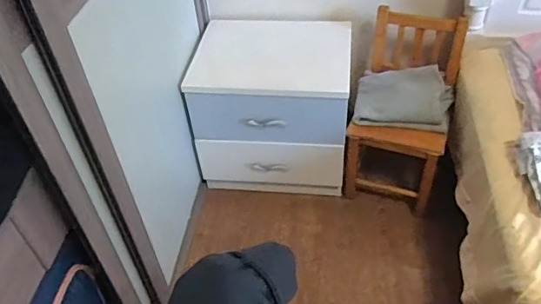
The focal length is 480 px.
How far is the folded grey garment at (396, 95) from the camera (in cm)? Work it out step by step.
Endpoints: (355, 99), (454, 99)
Physical size: about 30.8 cm
Size in the image = 454 - 355 = 99 px
Depth = focal length * physical size / size in the image = 480 * 30.8 / 99 = 149.3 cm
